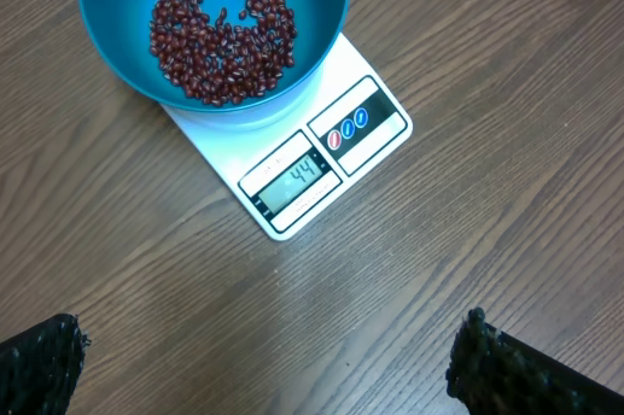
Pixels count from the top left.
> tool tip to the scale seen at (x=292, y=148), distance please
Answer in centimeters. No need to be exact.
around 23 cm
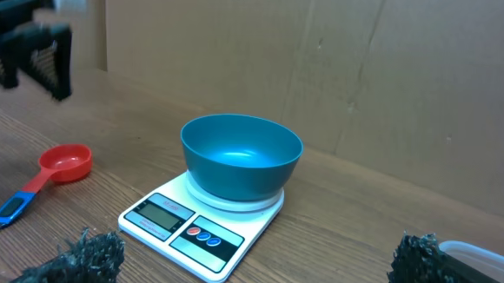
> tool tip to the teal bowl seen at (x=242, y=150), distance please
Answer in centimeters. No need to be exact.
around 38 cm
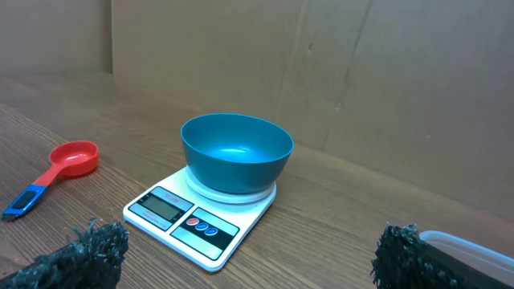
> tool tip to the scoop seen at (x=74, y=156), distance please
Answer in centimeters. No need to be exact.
around 43 cm
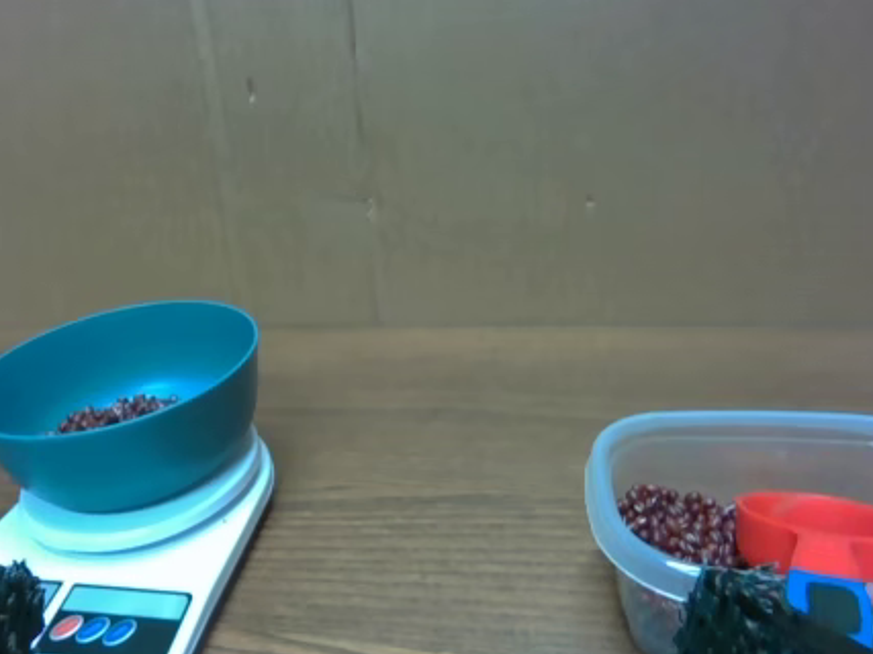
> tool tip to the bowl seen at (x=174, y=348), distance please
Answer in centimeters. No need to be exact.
around 39 cm
